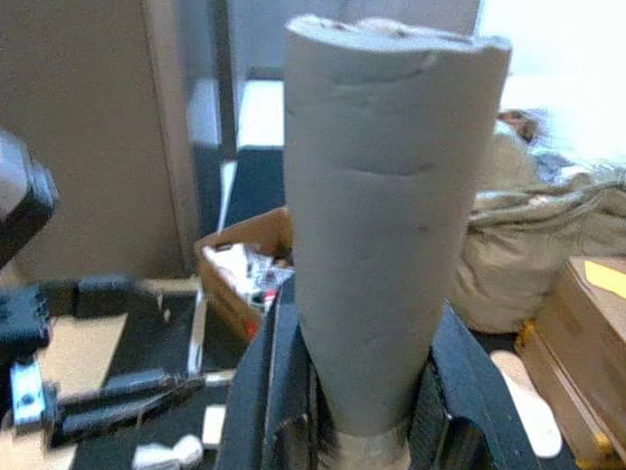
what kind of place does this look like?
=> it looks like a cluttered indoor workspace with a dark surface, cardboard boxes and a big beige sack.
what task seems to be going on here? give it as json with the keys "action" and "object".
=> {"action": "holding", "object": "grey foam-covered cylinder"}
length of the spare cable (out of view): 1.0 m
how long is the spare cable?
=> 1.0 m
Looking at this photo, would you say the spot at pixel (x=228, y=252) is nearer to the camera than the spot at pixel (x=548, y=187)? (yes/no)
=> No.
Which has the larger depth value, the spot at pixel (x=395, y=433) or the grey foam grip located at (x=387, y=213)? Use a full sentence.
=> Of the spot at pixel (x=395, y=433) and the grey foam grip located at (x=387, y=213), the one farther from the camera is the spot at pixel (x=395, y=433).
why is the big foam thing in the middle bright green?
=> it isn't green, it's a pale grey.
